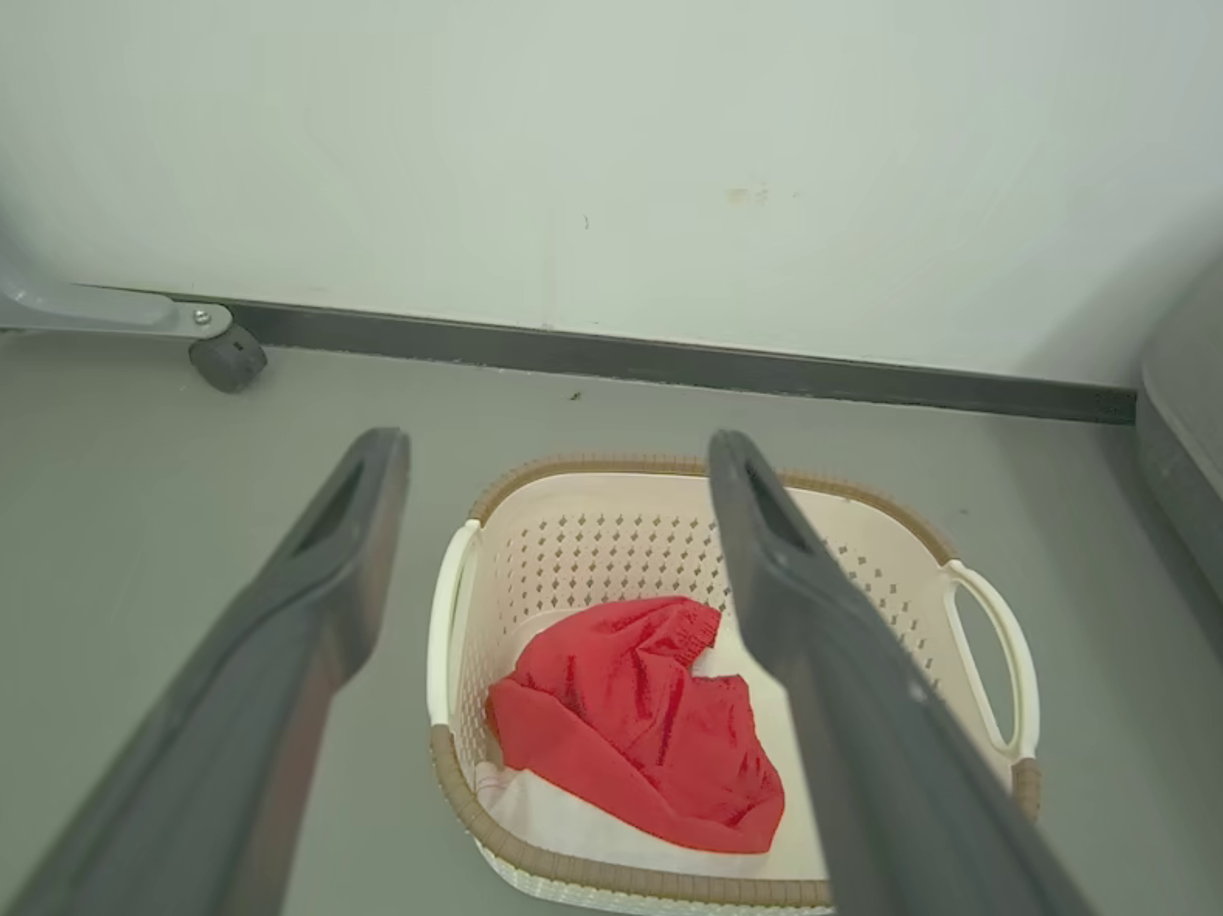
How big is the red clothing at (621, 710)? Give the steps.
Actual size ≈ 15.0 cm
Opposite edges: (585, 609), (667, 840)
Apparent size = √((667 - 585)² + (840 - 609)²) = 245 px
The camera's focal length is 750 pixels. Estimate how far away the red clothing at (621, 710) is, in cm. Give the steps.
Depth = focal length · actual size / apparent size = 750 · 15.0 / 245 = 45.9 cm
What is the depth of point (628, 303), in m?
0.683
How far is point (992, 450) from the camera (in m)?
0.712
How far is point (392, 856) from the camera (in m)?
0.439
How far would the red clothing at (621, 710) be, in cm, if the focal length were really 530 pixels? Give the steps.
Depth = focal length · actual size / apparent size = 530 · 15.0 / 245 = 32.4 cm
